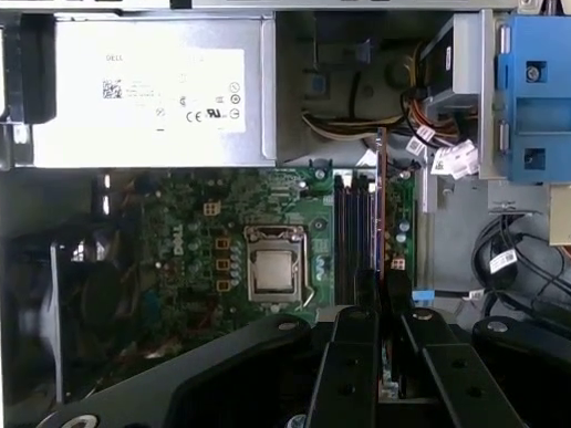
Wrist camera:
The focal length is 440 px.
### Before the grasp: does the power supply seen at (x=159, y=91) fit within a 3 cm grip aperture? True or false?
false

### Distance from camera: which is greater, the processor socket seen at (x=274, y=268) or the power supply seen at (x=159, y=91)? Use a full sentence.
Of the processor socket seen at (x=274, y=268) and the power supply seen at (x=159, y=91), the one with the larger depth is the processor socket.

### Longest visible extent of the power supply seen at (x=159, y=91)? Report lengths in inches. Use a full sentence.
The real-world length of the power supply seen at (x=159, y=91) comes to approximately 4.2 in.

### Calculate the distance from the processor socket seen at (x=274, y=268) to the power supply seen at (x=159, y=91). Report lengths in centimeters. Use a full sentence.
The distance from the processor socket seen at (x=274, y=268) to the power supply seen at (x=159, y=91) is 19.6 cm.

